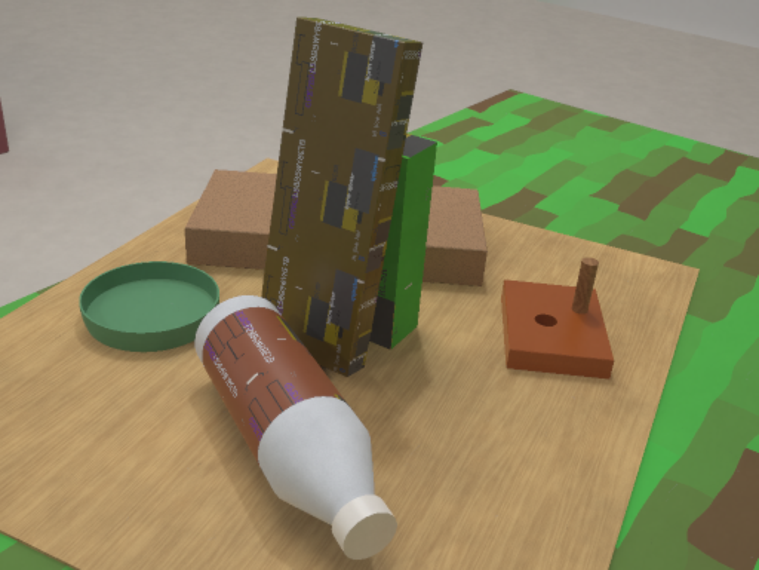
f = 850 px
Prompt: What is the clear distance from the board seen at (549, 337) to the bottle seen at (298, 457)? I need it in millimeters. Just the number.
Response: 143

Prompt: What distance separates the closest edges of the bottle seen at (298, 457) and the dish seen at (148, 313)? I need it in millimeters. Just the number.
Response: 40

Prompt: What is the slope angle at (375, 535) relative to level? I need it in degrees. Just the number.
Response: 90

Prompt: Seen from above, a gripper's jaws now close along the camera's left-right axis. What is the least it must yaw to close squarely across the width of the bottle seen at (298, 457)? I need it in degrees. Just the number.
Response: 30

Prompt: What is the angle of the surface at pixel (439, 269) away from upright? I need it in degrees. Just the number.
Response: 0

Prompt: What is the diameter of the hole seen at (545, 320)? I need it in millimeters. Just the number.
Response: 17

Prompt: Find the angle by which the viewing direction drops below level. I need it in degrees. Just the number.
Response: 31

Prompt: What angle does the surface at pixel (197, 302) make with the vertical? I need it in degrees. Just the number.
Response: 90

